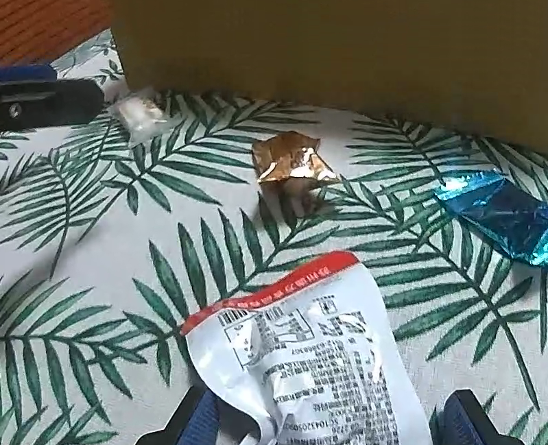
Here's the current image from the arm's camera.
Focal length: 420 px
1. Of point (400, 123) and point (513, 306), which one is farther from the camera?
point (400, 123)
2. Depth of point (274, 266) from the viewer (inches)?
approx. 6.4 inches
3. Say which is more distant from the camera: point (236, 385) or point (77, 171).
point (77, 171)
